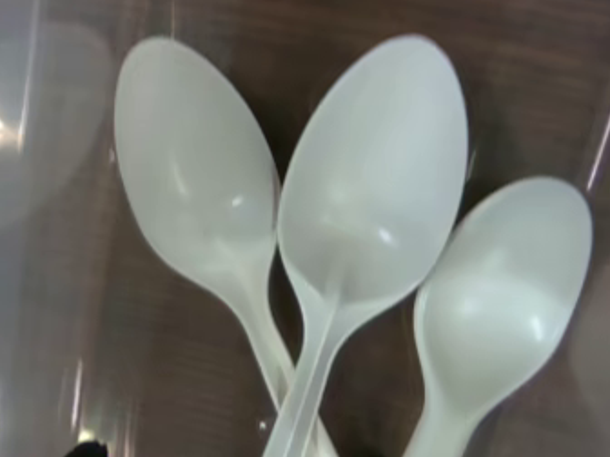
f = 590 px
what is distance of point x=463, y=412 to the camera
In cm, please. Reply in plain English.
Answer:
14.8 cm from the camera.
quick check: point x=345, y=136 or point x=98, y=283 closer to cam? Reply in plain English.
Answer:
Point x=345, y=136 is closer.
Find the distance between point x=220, y=436 and the camera. In cm, please. Reply in plain English.
Answer:
16.1 cm, roughly.
Are the camera and point x=420, y=437 separated by more than 8.2 cm?
Answer:
yes
Depth estimate for point x=418, y=321, please. In cm, please. Reply in plain English.
Answer:
That's 14.5 cm.
What distance separates point x=213, y=120 from the camera (cm)? Reply in plain English.
Answer:
About 14.4 cm.
Tell me the distance between point x=98, y=283 and point x=418, y=321. In cm, please. Reply in plain English.
Answer:
Just about 8.5 cm.
